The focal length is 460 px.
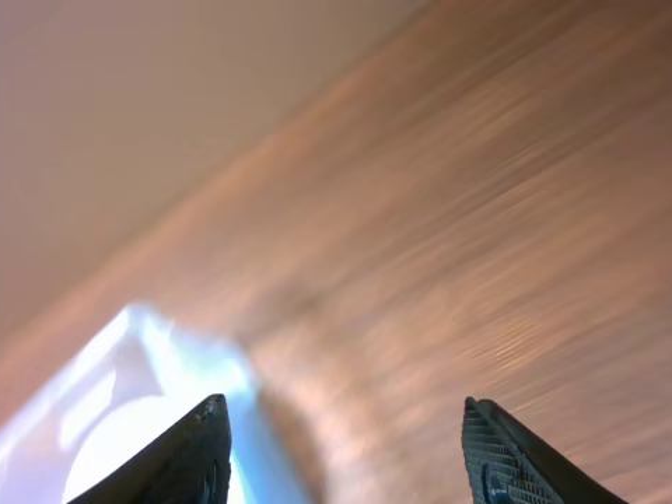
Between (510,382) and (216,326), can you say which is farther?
(216,326)

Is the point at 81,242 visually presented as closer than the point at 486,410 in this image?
No

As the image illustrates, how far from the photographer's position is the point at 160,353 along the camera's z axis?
22.37 inches

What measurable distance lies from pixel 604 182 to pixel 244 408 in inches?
16.39

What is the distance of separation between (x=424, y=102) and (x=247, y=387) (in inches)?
14.36

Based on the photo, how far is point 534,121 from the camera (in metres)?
0.428

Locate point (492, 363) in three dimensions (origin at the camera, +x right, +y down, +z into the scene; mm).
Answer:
(136, 97, 389)

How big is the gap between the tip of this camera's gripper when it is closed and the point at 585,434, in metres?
0.331

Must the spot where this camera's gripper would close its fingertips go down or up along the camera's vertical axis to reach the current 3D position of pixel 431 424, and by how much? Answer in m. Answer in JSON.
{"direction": "down", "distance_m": 0.119}

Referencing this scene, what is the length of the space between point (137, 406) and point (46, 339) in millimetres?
220

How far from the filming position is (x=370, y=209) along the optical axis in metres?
0.487

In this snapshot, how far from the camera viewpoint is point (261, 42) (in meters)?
0.489

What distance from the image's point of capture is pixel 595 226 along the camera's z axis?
379 millimetres

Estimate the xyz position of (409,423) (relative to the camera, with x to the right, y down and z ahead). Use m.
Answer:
(0.067, 0.155, 0.408)

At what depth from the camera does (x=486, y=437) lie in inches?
3.15

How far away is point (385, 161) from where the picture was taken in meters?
0.494

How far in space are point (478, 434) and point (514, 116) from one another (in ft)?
1.372

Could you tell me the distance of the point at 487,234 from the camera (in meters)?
0.420

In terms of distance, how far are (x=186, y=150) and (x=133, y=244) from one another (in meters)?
0.169

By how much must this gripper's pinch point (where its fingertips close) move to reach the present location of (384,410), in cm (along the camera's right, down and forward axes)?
(4.1, 11.4, 32.7)

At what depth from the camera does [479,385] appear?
38.9cm

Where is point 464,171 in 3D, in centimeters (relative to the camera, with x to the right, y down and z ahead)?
(12.9, -8.1, 44.9)

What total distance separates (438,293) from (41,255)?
1.678 ft

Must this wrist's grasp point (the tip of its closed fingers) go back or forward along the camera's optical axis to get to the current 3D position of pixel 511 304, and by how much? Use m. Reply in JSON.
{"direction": "forward", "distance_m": 0.299}

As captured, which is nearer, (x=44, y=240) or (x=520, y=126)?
(x=520, y=126)

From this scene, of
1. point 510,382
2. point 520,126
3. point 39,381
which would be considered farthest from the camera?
point 39,381

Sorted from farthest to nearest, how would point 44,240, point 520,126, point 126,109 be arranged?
1. point 44,240
2. point 126,109
3. point 520,126
